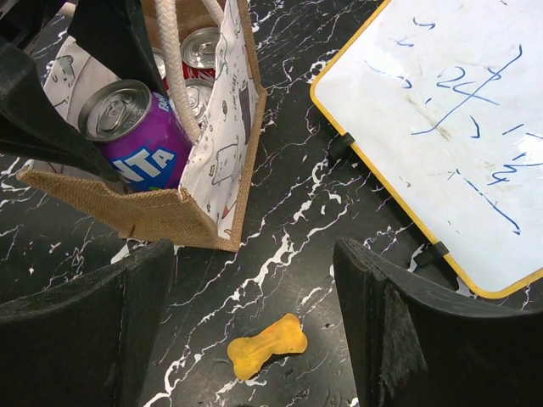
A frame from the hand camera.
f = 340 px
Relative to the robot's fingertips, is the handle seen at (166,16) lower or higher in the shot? higher
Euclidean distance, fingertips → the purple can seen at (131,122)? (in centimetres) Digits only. 13
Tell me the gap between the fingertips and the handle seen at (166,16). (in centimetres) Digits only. 14
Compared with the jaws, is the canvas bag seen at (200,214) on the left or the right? left
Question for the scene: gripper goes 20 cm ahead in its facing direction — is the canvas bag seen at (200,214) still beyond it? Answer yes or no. no
